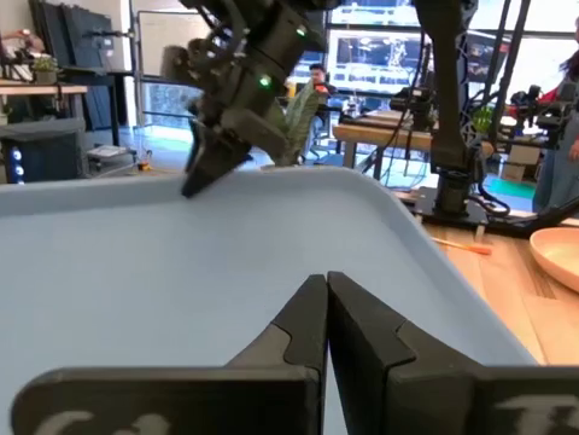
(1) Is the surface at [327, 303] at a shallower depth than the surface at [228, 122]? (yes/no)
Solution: yes
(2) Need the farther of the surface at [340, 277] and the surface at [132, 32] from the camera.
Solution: the surface at [132, 32]
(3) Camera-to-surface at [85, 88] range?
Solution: 303.3 centimetres
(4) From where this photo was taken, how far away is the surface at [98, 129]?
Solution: 377.6 centimetres
